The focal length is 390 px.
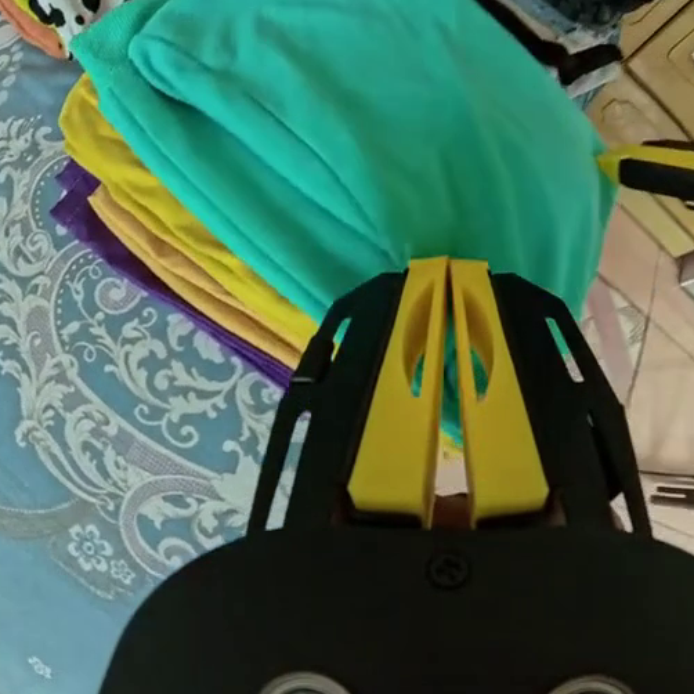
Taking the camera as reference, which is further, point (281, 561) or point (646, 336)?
point (646, 336)

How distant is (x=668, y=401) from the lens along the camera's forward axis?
1.349 m

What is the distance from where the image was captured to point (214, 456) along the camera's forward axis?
0.337 meters

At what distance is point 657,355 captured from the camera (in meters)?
1.365

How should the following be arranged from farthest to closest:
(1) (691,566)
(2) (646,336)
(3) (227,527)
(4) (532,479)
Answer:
(2) (646,336)
(3) (227,527)
(4) (532,479)
(1) (691,566)

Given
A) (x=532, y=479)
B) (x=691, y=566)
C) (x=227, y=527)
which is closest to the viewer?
(x=691, y=566)

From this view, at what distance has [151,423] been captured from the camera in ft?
1.097

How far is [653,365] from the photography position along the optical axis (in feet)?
4.441

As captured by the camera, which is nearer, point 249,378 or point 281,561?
point 281,561

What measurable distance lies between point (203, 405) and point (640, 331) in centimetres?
171.5

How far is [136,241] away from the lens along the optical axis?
32.1cm

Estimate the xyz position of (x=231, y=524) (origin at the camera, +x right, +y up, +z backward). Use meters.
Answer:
(-0.106, -0.156, -0.328)

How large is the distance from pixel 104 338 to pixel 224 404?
0.131 metres

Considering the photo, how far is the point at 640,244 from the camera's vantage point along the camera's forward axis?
140.1cm

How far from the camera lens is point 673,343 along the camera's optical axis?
4.565 ft

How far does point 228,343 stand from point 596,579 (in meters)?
0.325

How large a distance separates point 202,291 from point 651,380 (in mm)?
1768

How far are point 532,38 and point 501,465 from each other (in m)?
0.535

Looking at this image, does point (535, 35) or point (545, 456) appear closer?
point (545, 456)

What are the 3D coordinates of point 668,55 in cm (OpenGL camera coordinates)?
(95.5, 88.7, -67.3)

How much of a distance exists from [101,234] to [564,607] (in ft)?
1.341

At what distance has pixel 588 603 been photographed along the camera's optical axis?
42 millimetres

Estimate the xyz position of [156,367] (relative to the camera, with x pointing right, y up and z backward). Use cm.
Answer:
(-17.3, -2.3, -34.2)
